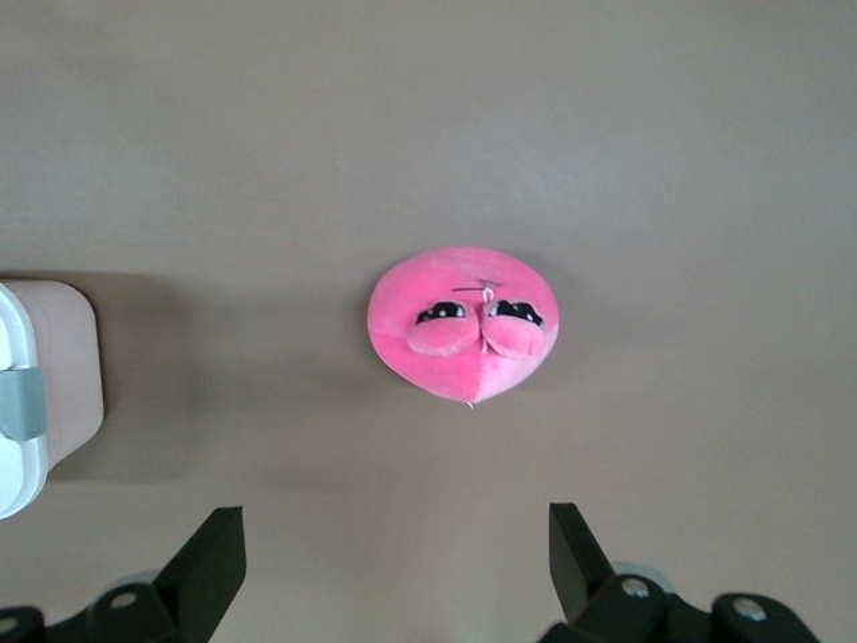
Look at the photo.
how far ahead along the gripper direction is the toy located at x=462, y=318
1: 5.3 inches
2: 10.1 inches
3: 19.1 inches
2
Does the toy located at x=462, y=318 sit on the left-hand side of the gripper in this picture?
1: No
2: Yes
1
